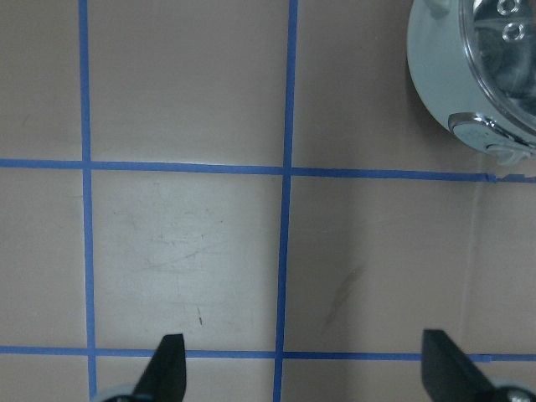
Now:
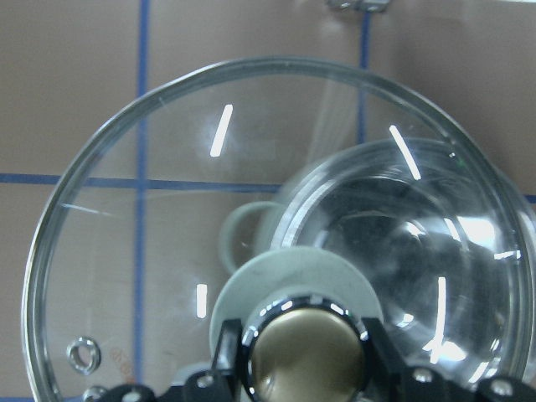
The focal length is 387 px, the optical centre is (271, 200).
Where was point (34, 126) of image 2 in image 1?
out of view
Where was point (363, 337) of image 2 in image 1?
moved
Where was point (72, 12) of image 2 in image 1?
out of view
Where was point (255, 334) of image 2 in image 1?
moved
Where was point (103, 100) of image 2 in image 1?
out of view
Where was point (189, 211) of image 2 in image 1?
out of view
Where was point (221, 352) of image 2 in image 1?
on the gripper
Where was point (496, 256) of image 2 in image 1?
out of view
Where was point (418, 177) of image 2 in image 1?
out of view
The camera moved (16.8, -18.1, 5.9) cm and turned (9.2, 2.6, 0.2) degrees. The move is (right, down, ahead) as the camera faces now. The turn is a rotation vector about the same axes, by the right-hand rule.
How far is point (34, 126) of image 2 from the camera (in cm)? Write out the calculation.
Same point in image 1: out of view, so can't triangulate
Depth ≈ 41.2 cm
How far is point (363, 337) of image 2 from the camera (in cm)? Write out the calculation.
Same point in image 1: it moved, so can't triangulate
Depth ≈ 13.4 cm
